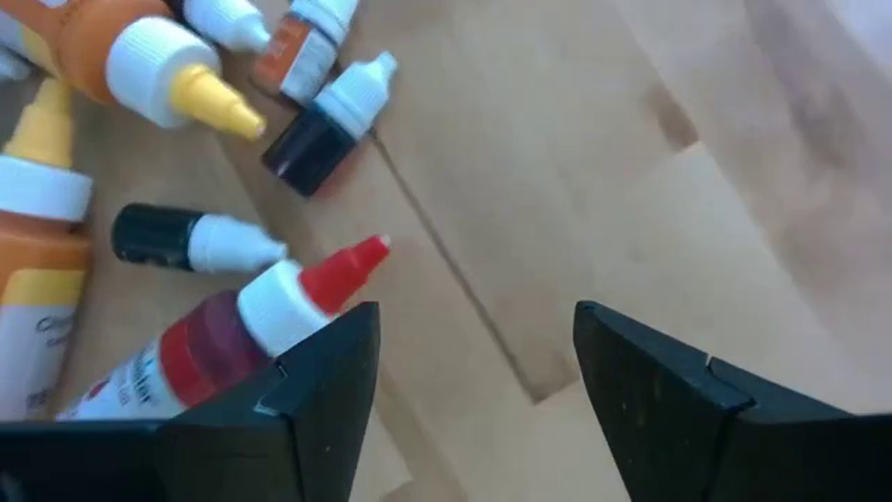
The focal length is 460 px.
Operator: When handing tools across in bottom-to-top image order, which of the orange-labelled bottle near (45,190) or the yellow-tipped bottle near (205,99) passes over first?
Robot: The orange-labelled bottle
Operator: Does nudging the yellow-tipped bottle near (205,99) toward the right edge of the picture mean closing in on the orange-labelled bottle near (45,190) sideways?
Robot: No
Operator: Which way must the camera pan, right or left, for the yellow-tipped bottle near (205,99) to arrive at the middle of the frame?
Robot: Left
Operator: If the picture were reflected across its vertical centre line, is the orange-labelled bottle near (45,190) then to the left or right of the dark bottle near (329,127)?
Robot: Right
Operator: In standard image coordinates, where y grows downward, which of the orange-labelled bottle near (45,190) or the white cap near (354,96) has the smaller y value?
Robot: The white cap
Operator: In a NumPy image array indexed as img[row, col] with row 0 at the top, is the row index of the red-tipped bottle near (248,322) smaller than that of the white cap near (354,96)?
Robot: No
